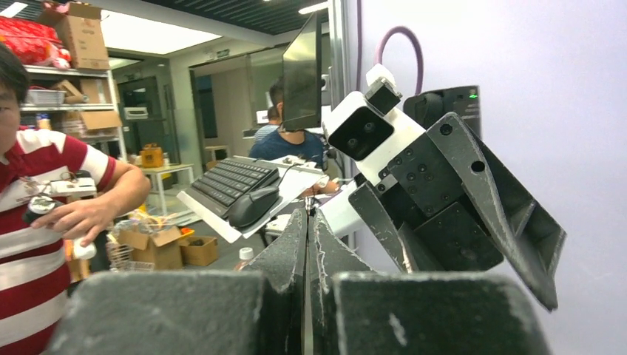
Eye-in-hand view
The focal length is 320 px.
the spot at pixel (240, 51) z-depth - 4.9 m
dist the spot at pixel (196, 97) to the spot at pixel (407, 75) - 5.2 m
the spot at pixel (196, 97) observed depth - 5.3 m
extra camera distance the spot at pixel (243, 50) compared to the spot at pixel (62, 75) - 2.3 m
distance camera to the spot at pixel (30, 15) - 2.8 m
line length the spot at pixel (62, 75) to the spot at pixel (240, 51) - 2.8 m
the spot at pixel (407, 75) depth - 0.6 m
